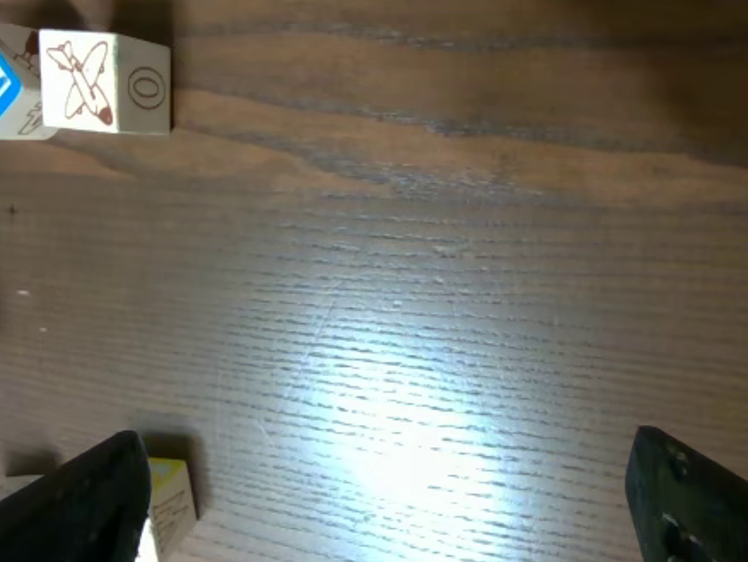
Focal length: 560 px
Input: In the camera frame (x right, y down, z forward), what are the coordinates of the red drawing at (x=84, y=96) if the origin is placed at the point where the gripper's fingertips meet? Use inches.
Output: (-3.6, -3.6, 3.1)
